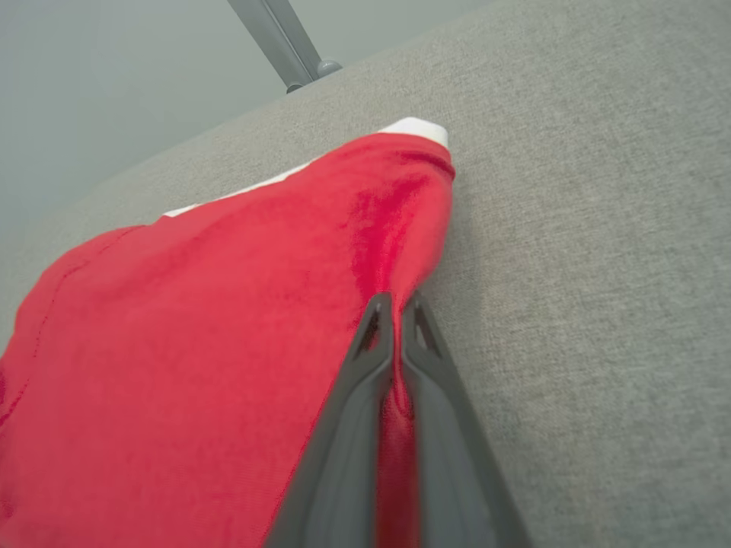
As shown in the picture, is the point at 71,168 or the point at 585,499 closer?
the point at 585,499

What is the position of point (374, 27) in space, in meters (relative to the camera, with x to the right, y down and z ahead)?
(0.013, -0.363, 0.546)

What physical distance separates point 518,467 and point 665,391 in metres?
0.046

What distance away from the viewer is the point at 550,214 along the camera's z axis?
142 mm

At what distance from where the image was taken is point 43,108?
64.7cm

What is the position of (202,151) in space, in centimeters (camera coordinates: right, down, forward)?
(-13.2, -9.9, 31.0)

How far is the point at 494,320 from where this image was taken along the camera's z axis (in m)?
0.130

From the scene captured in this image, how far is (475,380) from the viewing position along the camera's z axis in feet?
0.404

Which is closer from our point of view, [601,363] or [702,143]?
[601,363]

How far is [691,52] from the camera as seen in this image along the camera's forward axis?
0.507ft

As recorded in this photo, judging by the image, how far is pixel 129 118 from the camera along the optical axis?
0.662 metres

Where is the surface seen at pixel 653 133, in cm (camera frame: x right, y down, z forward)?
(11.4, -5.6, 14.1)

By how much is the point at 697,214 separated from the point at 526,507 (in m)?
0.110

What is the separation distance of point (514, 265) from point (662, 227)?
5.0cm

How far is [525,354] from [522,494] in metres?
0.041

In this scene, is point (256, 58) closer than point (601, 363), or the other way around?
point (601, 363)

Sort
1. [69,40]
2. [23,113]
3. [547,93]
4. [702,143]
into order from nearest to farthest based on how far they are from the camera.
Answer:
[702,143] → [547,93] → [69,40] → [23,113]

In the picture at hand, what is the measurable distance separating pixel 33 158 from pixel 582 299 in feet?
3.184

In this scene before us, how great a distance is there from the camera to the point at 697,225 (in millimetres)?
117

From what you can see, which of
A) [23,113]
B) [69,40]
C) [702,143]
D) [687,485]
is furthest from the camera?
[23,113]

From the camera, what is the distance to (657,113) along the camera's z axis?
0.477 feet

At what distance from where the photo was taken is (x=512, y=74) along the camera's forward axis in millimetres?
194

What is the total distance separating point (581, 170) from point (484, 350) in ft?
0.276
